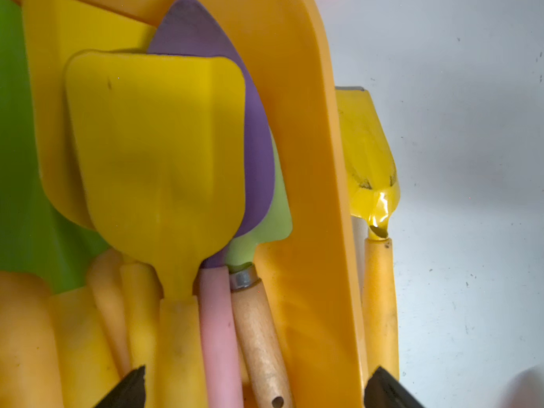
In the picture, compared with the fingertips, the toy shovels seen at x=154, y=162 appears higher.
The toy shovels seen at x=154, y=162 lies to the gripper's left.
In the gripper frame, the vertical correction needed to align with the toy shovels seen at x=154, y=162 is 2.5 inches up.
